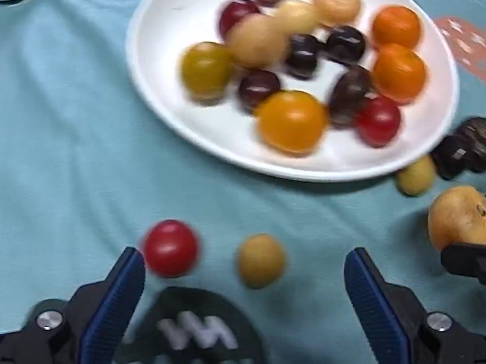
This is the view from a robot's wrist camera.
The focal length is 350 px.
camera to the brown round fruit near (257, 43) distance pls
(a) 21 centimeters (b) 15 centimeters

a

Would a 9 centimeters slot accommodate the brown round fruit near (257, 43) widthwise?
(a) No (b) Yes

b

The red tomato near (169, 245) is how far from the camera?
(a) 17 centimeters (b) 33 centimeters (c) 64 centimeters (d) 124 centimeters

a

